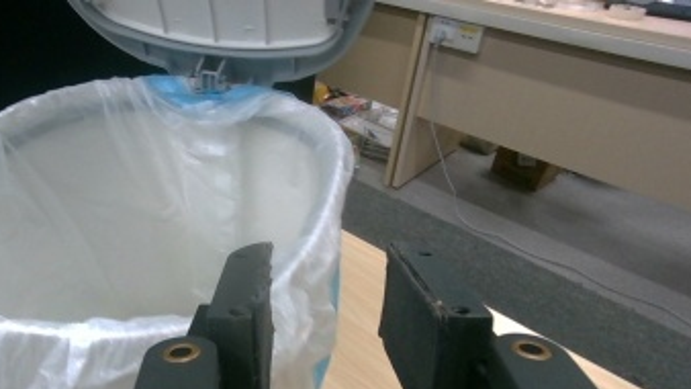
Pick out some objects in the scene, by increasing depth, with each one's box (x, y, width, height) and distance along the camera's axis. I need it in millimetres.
white power outlet: [429, 16, 56, 37], 1425 mm
brown cardboard box: [491, 147, 69, 43], 1892 mm

